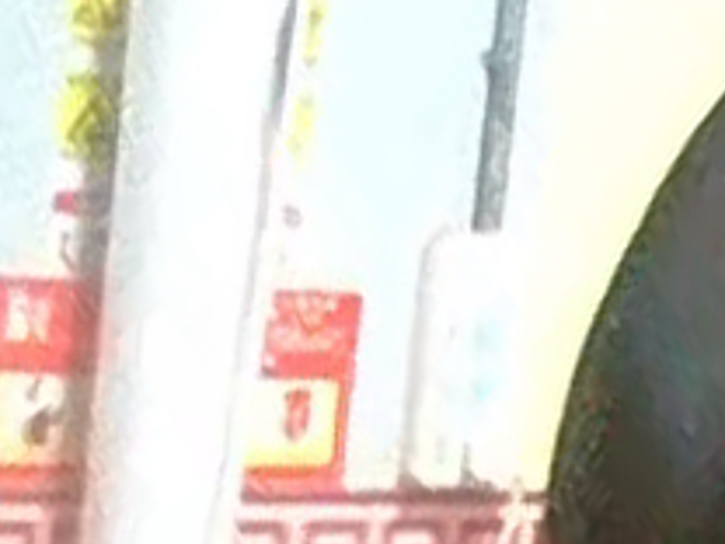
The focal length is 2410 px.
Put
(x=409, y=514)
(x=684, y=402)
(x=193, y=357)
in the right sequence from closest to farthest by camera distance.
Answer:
(x=684, y=402)
(x=193, y=357)
(x=409, y=514)

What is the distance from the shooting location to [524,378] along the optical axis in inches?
70.11

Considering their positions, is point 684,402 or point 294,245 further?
point 294,245

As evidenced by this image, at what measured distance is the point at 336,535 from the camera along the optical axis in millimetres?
1667

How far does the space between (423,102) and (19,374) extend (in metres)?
0.344

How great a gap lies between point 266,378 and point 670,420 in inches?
51.88

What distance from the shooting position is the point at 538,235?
179.2 cm

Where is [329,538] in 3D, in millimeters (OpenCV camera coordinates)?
(-23, 185, 1663)

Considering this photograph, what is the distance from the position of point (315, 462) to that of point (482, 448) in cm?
15.7

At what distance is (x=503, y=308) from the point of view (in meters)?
1.752

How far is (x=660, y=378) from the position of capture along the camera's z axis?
0.268m

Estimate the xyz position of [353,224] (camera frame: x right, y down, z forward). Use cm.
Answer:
(-0.6, -3.2, 162.9)

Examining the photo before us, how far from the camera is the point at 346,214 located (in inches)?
63.78

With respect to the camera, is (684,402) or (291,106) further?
(291,106)

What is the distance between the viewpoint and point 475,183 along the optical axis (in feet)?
5.672

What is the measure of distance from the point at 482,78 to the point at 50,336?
0.380 m

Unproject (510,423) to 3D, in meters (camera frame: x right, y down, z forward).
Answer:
(0.108, 0.111, 1.761)

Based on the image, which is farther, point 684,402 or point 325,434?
point 325,434

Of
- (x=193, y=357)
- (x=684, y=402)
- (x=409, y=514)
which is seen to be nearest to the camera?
(x=684, y=402)

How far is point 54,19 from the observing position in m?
1.629

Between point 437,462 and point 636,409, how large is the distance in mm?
1455

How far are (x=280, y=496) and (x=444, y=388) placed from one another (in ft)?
0.544

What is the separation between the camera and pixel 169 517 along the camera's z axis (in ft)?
5.135
